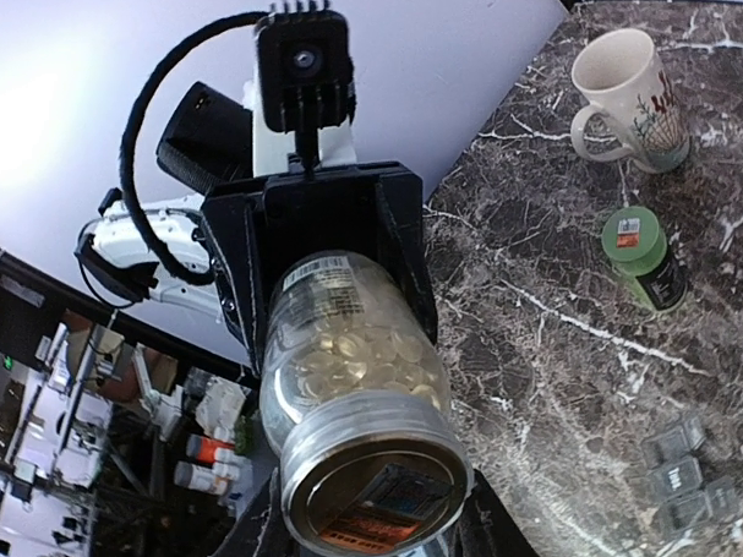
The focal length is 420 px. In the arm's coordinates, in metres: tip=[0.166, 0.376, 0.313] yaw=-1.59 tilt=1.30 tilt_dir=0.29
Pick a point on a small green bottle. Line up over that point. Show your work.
Small green bottle: pixel (635, 245)
Going straight down, the gripper lands at: (655, 510)
Error right in the image ~ 0.070 m, after correcting for the viewing angle (in raw pixels, the point is left of the landing spot)
Error up in the image ~ 0.172 m
Image right, in the arm's axes = (cos(yaw), sin(yaw)) = (cos(-1.59), sin(-1.59)) = (-0.019, -1.000)
Image up, in the arm's axes = (-sin(yaw), cos(yaw)) = (1.000, -0.019)
Move = error right * image right + error up * image up = 0.070 * (-0.019, -1.000) + 0.172 * (1.000, -0.019) = (0.171, -0.073) m
Target = tip + move = (0.166, 0.376) + (0.171, -0.073) = (0.337, 0.303) m
Length of the move = sqrt(0.171**2 + (-0.073)**2) = 0.186 m
Lined up before the move (within 0.02 m)? 0.186 >= 0.02, so no
